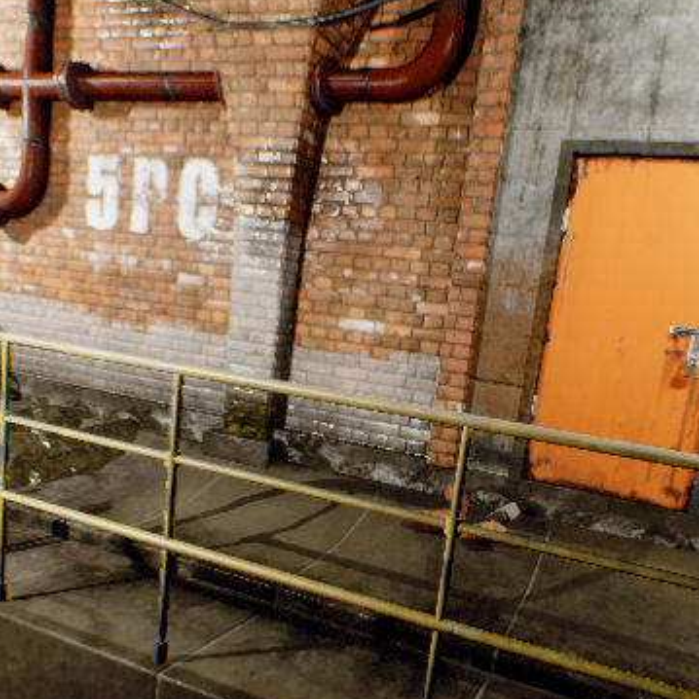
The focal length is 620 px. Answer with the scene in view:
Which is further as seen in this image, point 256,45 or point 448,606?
point 256,45

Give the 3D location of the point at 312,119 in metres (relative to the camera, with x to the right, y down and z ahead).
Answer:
(-0.22, -1.61, 4.91)

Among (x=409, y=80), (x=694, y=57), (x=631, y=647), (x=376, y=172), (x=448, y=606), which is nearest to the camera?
(x=631, y=647)

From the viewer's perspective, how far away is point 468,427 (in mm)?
2079

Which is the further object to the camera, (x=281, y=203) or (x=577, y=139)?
(x=281, y=203)

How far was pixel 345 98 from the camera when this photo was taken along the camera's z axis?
479cm

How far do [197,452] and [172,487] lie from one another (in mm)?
2518

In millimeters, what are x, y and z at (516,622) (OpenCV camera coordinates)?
(898, 1463, 3075)

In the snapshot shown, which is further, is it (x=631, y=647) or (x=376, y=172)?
(x=376, y=172)

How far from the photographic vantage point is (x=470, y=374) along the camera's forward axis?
14.1 feet

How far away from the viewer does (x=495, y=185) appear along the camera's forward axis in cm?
424

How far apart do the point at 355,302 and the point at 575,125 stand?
191 cm

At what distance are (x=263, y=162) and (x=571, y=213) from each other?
227 centimetres

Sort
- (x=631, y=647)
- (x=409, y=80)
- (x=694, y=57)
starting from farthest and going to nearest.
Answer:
(x=409, y=80) → (x=694, y=57) → (x=631, y=647)

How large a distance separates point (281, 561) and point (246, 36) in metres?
3.59

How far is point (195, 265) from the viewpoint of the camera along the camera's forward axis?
555 cm

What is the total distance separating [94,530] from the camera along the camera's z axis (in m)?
4.01

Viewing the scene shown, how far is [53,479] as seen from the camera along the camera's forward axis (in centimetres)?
488

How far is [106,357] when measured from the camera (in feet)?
9.35

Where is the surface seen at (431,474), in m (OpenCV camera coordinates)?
(0.60, 0.91, 4.39)

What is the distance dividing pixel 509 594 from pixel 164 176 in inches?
172

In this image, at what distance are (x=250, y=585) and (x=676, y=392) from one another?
2.82 meters

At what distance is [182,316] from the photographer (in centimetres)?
561
